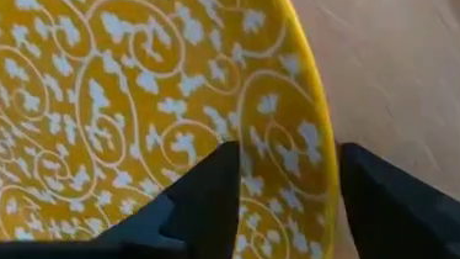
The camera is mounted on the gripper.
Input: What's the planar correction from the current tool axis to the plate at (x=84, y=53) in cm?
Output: Left: 6.3 cm / up: 2.5 cm.
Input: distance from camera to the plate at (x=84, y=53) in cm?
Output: Around 12.0 cm.
